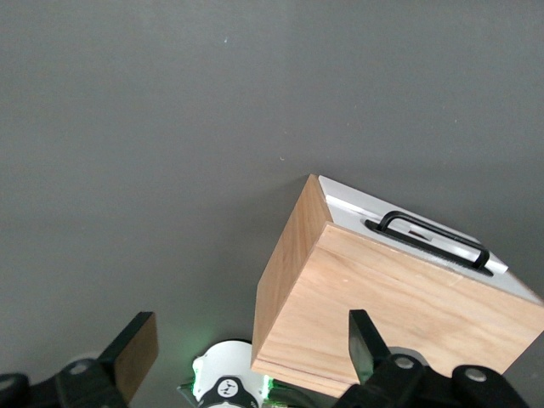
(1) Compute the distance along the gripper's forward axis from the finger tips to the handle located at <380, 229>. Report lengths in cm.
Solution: 27.9
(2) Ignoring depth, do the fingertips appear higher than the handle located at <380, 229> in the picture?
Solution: no
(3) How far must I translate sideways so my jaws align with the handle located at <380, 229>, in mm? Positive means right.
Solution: 152
